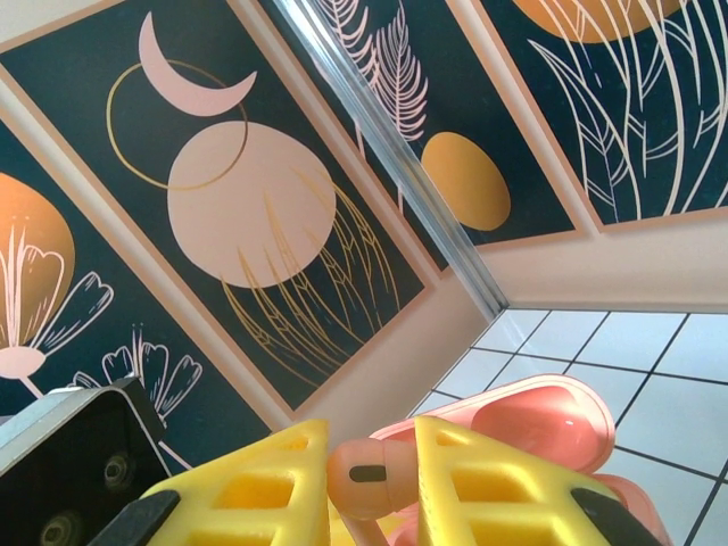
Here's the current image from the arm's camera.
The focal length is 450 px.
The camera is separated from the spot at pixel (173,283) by 62.9cm.
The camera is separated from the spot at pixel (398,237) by 78.5cm.
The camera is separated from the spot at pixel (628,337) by 54.5cm.
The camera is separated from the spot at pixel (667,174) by 47.2cm.
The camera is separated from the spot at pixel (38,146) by 56.6cm.
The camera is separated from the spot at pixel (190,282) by 63.9cm.
